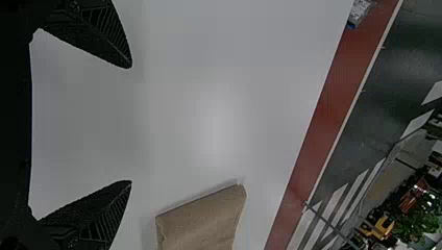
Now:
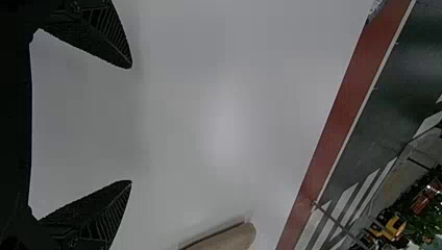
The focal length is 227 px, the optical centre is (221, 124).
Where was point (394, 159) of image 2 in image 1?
[383, 160]
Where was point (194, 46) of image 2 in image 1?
[180, 49]
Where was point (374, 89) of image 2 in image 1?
[362, 91]
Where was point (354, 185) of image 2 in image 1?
[345, 186]
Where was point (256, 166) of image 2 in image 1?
[243, 164]
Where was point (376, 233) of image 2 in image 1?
[366, 233]
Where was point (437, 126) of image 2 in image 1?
[422, 127]
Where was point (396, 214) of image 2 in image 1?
[385, 213]
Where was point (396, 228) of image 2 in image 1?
[385, 227]
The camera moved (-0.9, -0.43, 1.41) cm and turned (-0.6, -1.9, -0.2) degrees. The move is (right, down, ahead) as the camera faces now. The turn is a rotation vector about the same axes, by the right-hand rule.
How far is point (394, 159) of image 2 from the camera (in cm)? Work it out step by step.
Match in image 1: (383, 160)
Lens distortion: small
Corrected for the turn = (383, 160) rotated by (0.6, 1.9, 0.2) degrees = (394, 159)
Shift in x = 394 - 394 = 0 px, too small to triangulate
Depth ≈ 503.0 cm
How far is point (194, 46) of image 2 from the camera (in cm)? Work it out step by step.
Match in image 1: (180, 49)
Lens distortion: small
Corrected for the turn = (180, 49) rotated by (0.6, 1.9, 0.2) degrees = (188, 47)
Shift in x = 188 - 194 = -6 px, too small to triangulate
Depth ≈ 24.0 cm
